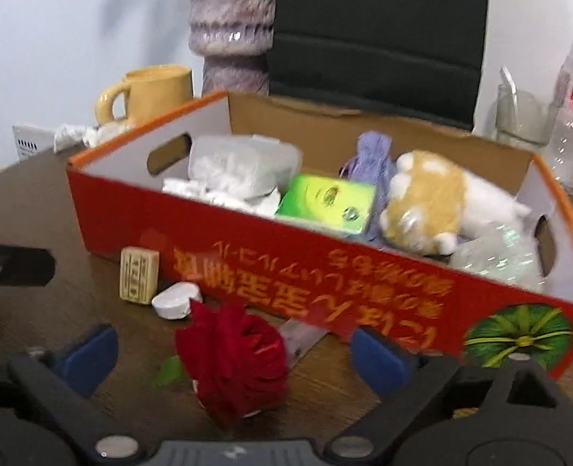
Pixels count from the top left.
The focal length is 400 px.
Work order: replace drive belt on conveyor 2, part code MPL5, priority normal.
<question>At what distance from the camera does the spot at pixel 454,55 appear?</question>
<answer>37.6 centimeters</answer>
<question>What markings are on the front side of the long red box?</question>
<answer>It has upside-down Japanese writing in gold or orange, and a green round design near the right end.</answer>
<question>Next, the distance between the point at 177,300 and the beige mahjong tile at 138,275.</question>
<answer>3.0 centimeters</answer>
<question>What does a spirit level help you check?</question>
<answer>Whether a surface is level or plumb.</answer>
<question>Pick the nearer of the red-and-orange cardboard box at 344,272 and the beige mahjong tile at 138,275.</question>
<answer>The red-and-orange cardboard box</answer>
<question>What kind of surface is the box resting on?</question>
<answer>It is resting on a dark brown tabletop.</answer>
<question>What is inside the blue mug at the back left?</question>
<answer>The mug there is yellow, not blue, and its inside can't be seen.</answer>
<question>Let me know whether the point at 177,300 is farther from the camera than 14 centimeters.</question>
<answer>Yes</answer>
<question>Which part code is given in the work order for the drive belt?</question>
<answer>MPL5</answer>
